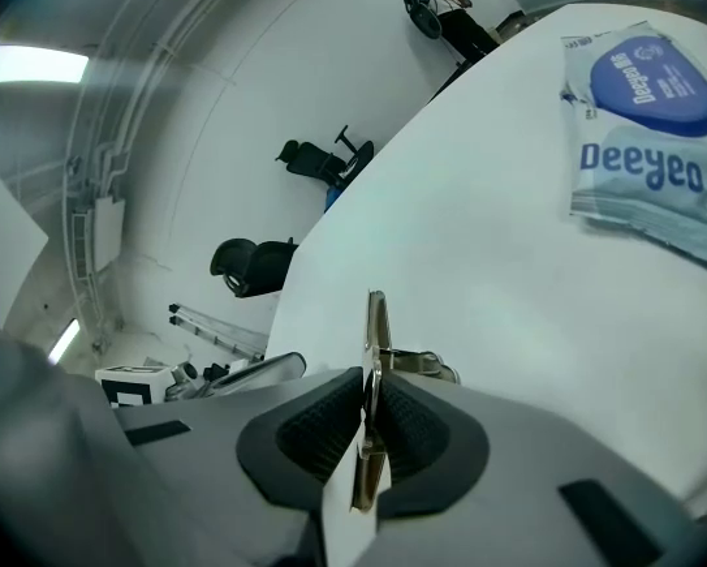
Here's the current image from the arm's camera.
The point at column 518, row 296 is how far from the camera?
The point at column 518, row 296 sits about 0.09m away.

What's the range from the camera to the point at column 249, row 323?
I'd say 3.04m.

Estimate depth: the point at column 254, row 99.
About 1.49m from the camera.

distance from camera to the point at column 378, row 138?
The point at column 378, row 138 sits about 2.02m away.

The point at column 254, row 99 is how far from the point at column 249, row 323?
Straight line: 3.09m.

